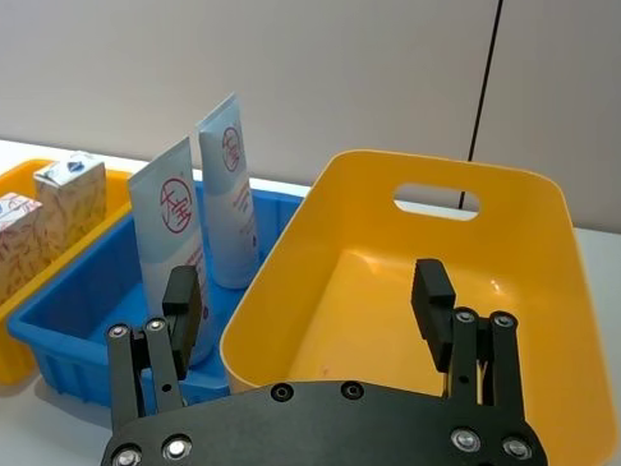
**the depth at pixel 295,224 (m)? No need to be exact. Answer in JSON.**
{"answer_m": 0.36}

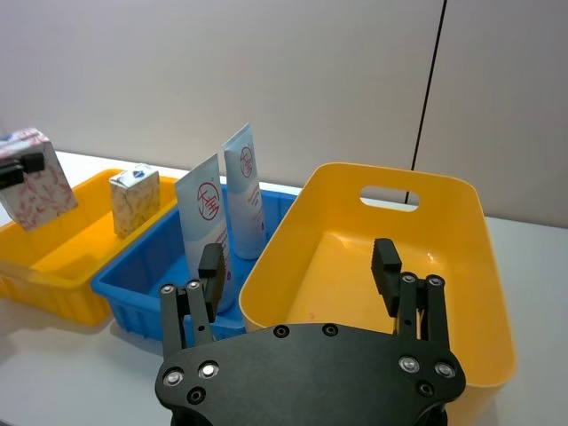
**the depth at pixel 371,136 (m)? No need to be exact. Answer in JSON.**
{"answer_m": 0.59}

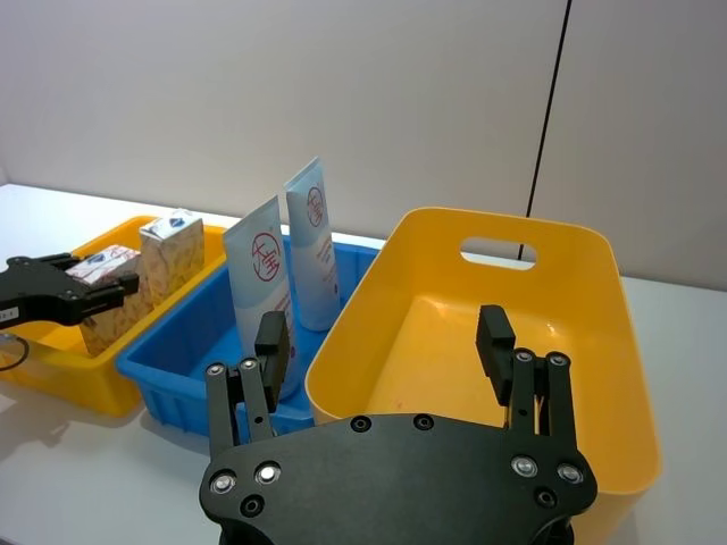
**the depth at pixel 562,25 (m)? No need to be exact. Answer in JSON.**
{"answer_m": 0.48}

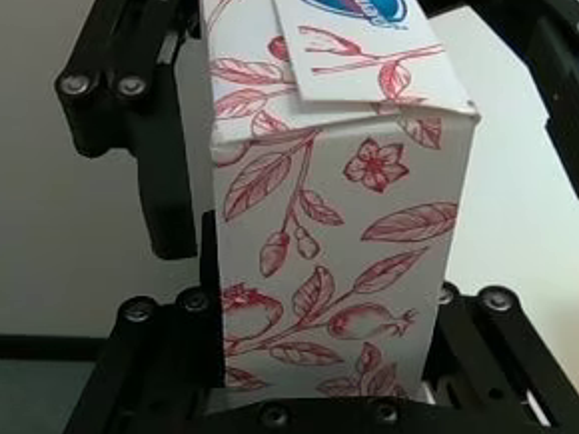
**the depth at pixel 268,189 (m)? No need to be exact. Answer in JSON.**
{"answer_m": 0.12}

